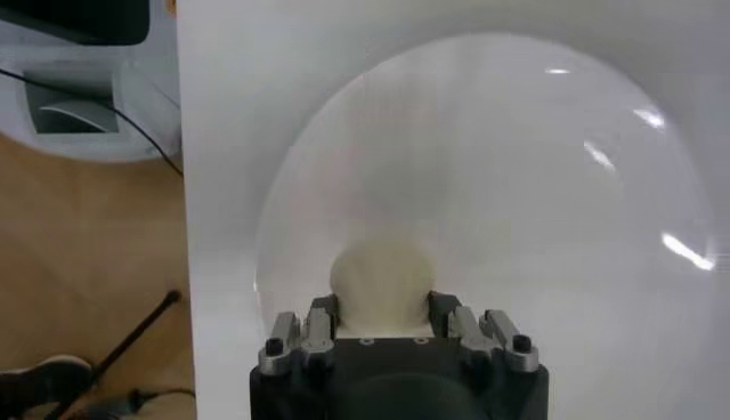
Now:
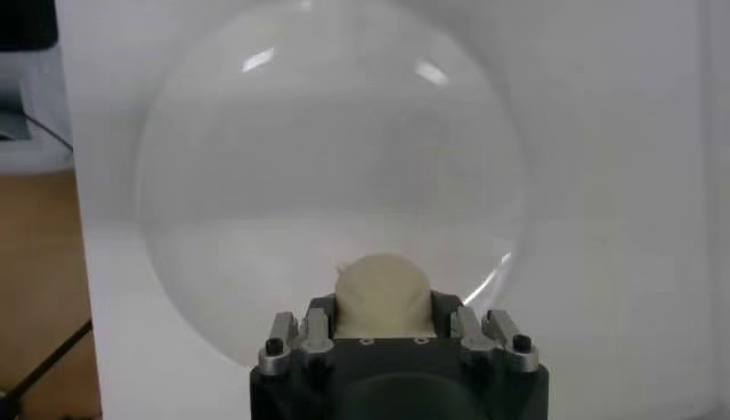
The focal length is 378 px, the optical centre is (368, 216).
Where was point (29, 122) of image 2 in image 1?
[117, 115]
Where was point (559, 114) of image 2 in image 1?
out of view
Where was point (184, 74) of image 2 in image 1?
[314, 123]
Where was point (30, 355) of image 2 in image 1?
[112, 329]
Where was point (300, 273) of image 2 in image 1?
hidden
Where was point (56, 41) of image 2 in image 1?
[145, 34]
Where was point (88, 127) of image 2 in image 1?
[201, 173]
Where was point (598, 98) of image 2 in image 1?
out of view
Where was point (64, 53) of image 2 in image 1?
[179, 89]
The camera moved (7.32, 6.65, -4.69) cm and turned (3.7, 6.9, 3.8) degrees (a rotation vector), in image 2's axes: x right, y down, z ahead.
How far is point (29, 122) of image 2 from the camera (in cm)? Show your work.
In image 1: (117, 115)
Lens distortion: small
With the camera's turn undone = (117, 115) rotated by (-3.7, -6.9, -3.8) degrees = (44, 152)
Parallax in y = 152 − 122 = 30 px
Pixels from centre = 152 − 216 = -64 px
Depth = (focal length × move down − pixels from centre × move ahead) ÷ parallax = (378 × 6.65 − (-64) × (-4.69)) ÷ 30 = (2513.7 − 300.16) ÷ 30 = 2213.54 ÷ 30 = 73.8 cm
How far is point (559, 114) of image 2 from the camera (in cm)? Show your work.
In image 1: out of view, so can't triangulate
Depth by eye ≈ 35.6 cm
